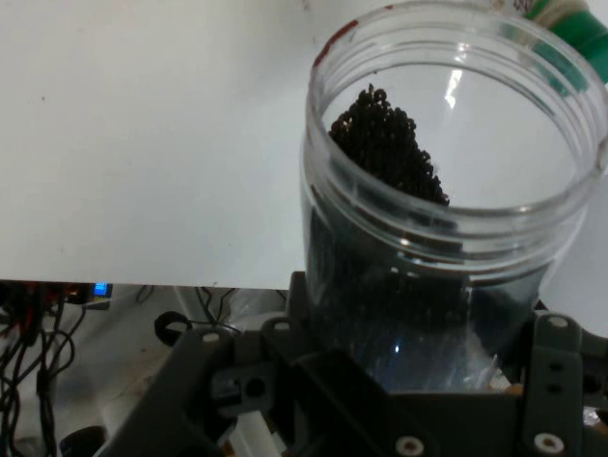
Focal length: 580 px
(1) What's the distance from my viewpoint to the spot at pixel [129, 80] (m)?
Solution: 0.281 metres.
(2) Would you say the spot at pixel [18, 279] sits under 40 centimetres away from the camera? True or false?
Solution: True.
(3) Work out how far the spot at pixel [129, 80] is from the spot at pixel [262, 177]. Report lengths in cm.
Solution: 12.3 centimetres.
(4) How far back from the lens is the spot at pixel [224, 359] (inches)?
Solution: 5.3 inches.
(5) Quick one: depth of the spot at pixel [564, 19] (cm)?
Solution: 26.4 centimetres.
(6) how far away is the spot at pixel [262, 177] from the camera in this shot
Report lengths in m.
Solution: 0.383 metres.
